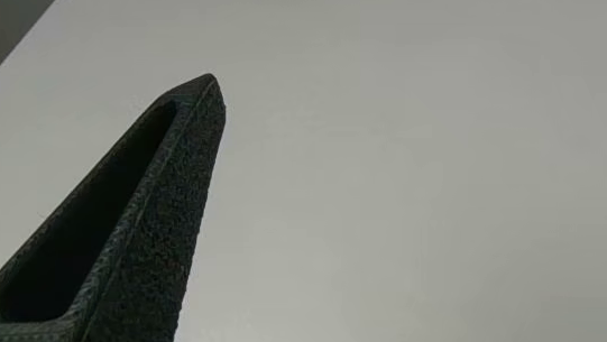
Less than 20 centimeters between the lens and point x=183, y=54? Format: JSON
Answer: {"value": false}
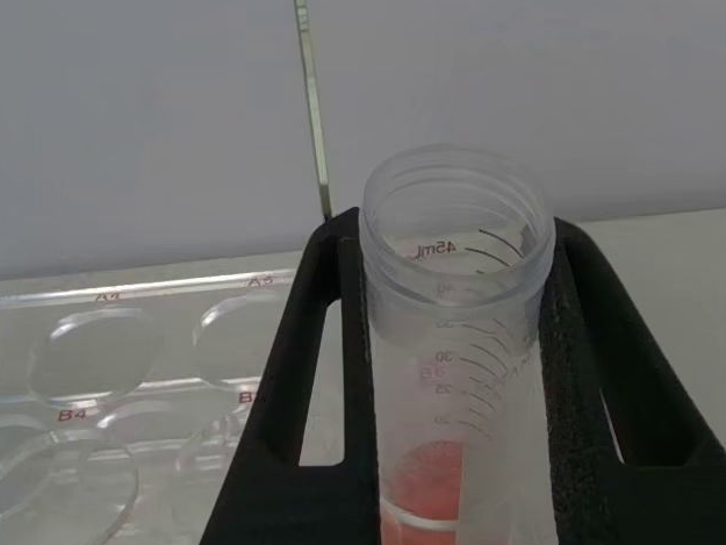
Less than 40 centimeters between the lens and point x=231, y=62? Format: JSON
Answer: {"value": true}
